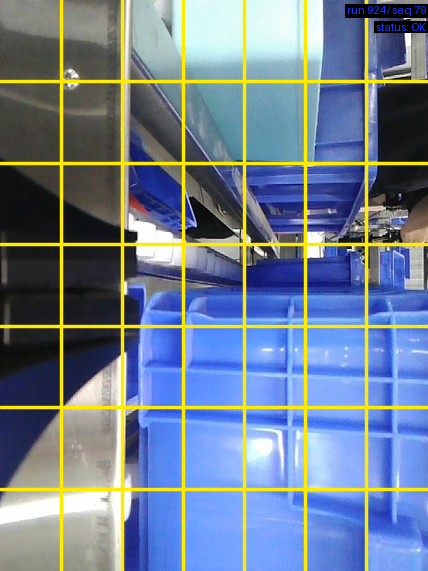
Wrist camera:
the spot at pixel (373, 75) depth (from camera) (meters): 0.483
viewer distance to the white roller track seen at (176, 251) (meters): 0.355
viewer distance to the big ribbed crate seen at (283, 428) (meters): 0.247
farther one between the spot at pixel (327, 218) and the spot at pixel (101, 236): spot at pixel (327, 218)
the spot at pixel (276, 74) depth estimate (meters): 0.338
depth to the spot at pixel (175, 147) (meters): 0.350
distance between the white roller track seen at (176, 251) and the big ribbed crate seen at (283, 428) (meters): 0.169
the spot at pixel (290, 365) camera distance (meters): 0.249
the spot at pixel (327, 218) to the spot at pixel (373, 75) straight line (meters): 0.273
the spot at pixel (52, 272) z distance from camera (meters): 0.077
